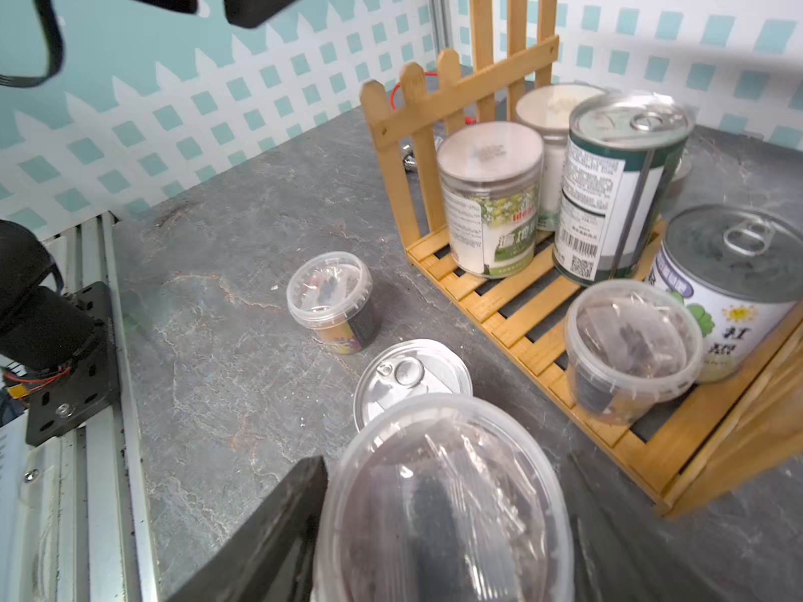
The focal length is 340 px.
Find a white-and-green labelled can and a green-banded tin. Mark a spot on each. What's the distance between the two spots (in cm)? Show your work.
White-and-green labelled can: pixel (490, 157), depth: about 26.0 cm
Green-banded tin: pixel (627, 130), depth: about 22.6 cm
Offset in the image plane: about 8.7 cm
Depth offset = 26.0 - 22.6 = 3.4 cm
Distance = sqrt(offset in the image plane^2 + depth offset^2) = sqrt(8.7^2 + 3.4^2) = 9.3 cm
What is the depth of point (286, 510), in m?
0.066
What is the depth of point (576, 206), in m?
0.253
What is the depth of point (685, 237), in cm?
20.9
